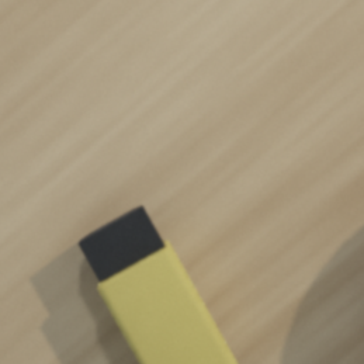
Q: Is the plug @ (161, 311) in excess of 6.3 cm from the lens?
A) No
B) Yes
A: B) Yes
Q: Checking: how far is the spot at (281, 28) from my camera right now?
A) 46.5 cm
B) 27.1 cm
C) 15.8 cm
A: C) 15.8 cm
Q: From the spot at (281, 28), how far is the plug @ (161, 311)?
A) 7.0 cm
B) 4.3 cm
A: A) 7.0 cm
